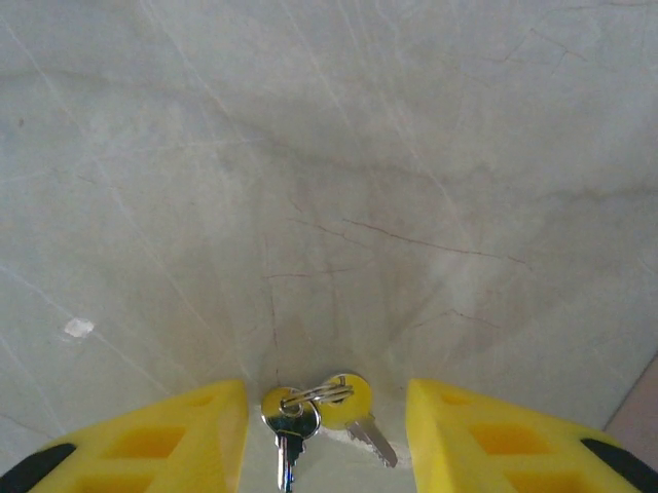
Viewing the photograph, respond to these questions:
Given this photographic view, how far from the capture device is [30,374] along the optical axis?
0.291 feet

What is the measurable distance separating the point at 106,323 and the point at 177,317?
0.015m

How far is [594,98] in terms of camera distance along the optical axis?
84mm

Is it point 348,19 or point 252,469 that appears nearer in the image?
point 348,19

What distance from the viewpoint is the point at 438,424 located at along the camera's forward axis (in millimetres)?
69

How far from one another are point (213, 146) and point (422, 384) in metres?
0.065

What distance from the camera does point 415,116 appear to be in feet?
0.269

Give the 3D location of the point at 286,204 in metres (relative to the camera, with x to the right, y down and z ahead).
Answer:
(-0.008, -0.009, 0.084)

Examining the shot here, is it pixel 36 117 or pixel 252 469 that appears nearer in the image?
pixel 36 117

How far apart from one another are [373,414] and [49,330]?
0.248 feet

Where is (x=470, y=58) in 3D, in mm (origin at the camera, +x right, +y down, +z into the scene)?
(29, -38, 80)

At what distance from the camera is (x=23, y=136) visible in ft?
0.255

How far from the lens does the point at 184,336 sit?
0.089 metres

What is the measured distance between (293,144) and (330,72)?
1.6 cm

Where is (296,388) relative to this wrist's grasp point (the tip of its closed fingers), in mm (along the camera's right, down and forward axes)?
(-7, -2, 1)

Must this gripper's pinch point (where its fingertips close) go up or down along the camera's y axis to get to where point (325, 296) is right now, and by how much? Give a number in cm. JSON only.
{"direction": "up", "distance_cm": 2.4}

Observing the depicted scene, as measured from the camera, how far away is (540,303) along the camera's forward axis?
9.4 cm

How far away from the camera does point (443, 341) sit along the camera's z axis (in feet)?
0.309

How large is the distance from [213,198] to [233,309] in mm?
25

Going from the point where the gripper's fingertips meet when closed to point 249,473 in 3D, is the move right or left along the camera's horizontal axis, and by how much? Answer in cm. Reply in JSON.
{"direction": "left", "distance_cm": 1.9}

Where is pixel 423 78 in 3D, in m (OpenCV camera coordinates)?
(0.020, -0.034, 0.080)

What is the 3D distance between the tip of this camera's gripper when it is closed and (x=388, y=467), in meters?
0.027

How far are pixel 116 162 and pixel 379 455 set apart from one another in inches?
3.55

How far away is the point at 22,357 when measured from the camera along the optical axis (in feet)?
0.288
